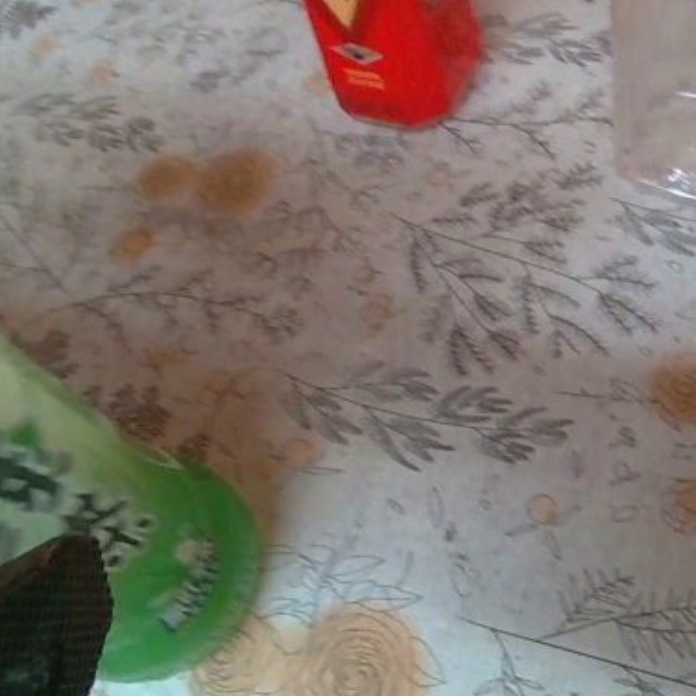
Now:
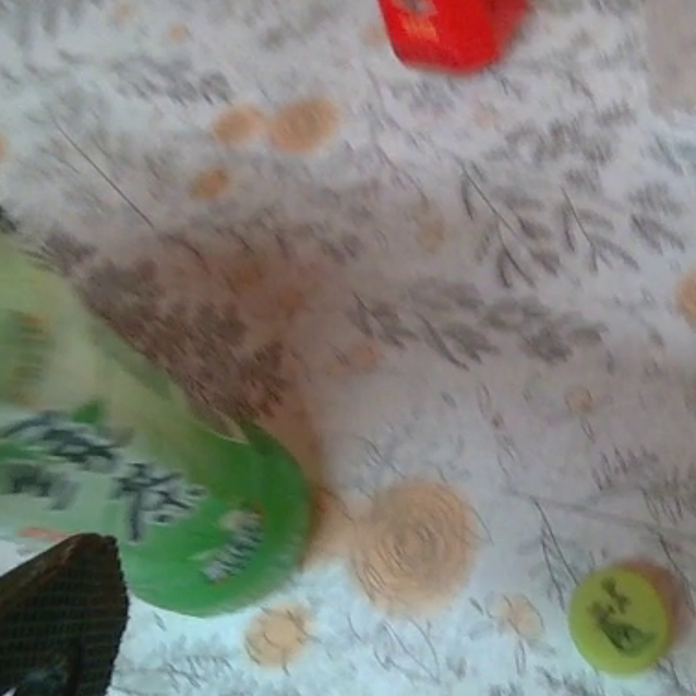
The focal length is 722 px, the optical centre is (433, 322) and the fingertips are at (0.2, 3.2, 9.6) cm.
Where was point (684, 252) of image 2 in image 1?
[656, 335]
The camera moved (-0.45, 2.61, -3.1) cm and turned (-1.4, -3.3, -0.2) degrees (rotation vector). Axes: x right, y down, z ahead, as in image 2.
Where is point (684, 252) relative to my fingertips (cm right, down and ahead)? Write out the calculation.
Match in image 1: (656, 335)
Lens distortion: small
With the camera's turn undone = (656, 335) rotated by (1.4, 3.3, 0.2) degrees = (702, 318)
Shift in y = 318 - 252 = 66 px
Pixels from centre = 318 - 322 = -4 px
Depth = (focal length * move down - pixels from centre * move ahead) / shift = (722 * 2.61 - (-4) * (-3.1)) / 66 = (1884.42 - 12.4) / 66 = 1872.02 / 66 = 28.4 cm
Right of the camera = (x - centre x) * depth / focal length = (684 - 433) * 28.4 / 722 = 9.9 cm
Down from the camera = (y - centre y) * depth / focal length = (252 - 322) * 28.4 / 722 = -2.8 cm
Offset = (right, down, depth) - fingertips = (9.9, -2.8, 28.4) - (0.2, 3.2, 9.6) = (9.7, -6.0, 18.8) cm
Between the fingers? no
